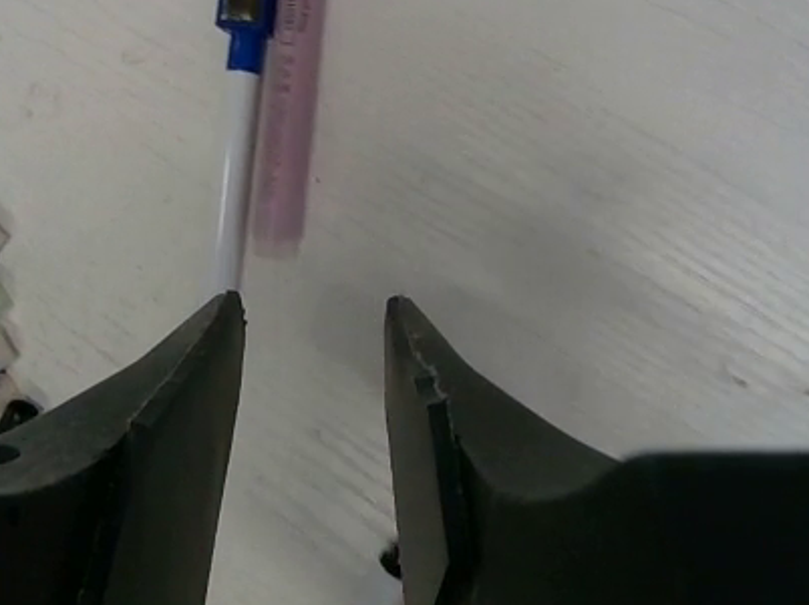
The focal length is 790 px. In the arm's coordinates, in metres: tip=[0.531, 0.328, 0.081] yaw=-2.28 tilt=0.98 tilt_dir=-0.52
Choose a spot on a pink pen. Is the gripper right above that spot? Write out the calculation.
Pink pen: pixel (292, 65)
Where the gripper would land: (375, 306)
Error right in the picture: about -0.018 m
Error up in the picture: about 0.060 m
Picture right, in the arm's axes = (cos(yaw), sin(yaw)) = (cos(-2.28), sin(-2.28)) = (-0.651, -0.759)
Picture up, in the arm's axes = (-sin(yaw), cos(yaw)) = (0.759, -0.651)
Move = error right * picture right + error up * picture up = -0.018 * (-0.651, -0.759) + 0.060 * (0.759, -0.651) = (0.057, -0.025) m
New position = tip + move = (0.531, 0.328) + (0.057, -0.025) = (0.588, 0.303) m
Distance to move = sqrt(0.057^2 + (-0.025)^2) = 0.062 m
Lined up (within 0.02 m)? 0.062 >= 0.02, so no
